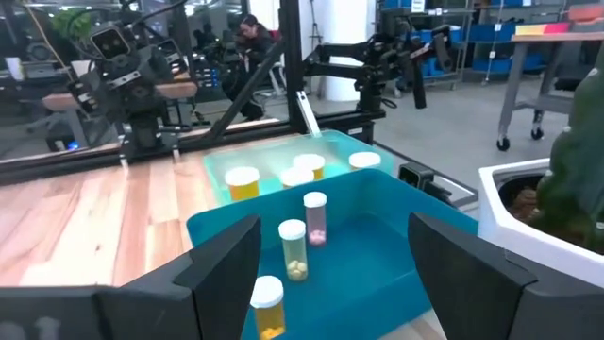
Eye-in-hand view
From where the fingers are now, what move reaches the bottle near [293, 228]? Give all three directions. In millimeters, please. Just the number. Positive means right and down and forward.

[-22, 98, 167]

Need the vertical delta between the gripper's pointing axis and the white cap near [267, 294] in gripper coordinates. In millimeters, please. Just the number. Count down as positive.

106

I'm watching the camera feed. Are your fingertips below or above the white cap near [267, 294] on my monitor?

above

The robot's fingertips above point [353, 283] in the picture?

yes

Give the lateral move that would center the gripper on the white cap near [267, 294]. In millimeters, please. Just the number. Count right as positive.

-38

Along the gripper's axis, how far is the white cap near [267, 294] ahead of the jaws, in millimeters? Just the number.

85

